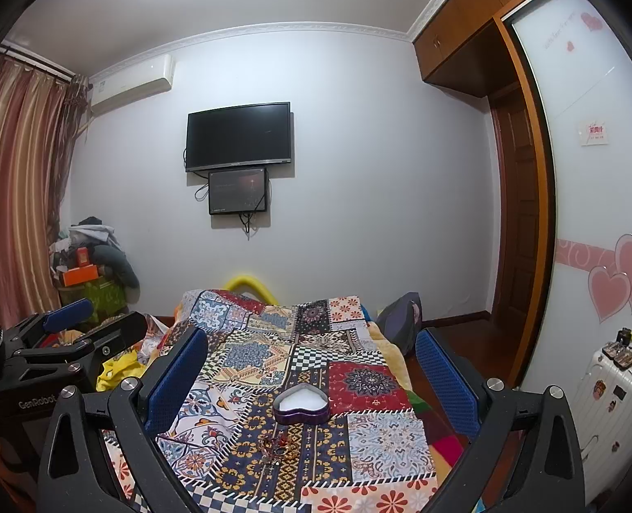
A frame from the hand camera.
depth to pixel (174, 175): 5.1 feet
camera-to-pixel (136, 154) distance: 4.9 feet
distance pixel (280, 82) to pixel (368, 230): 4.1 feet
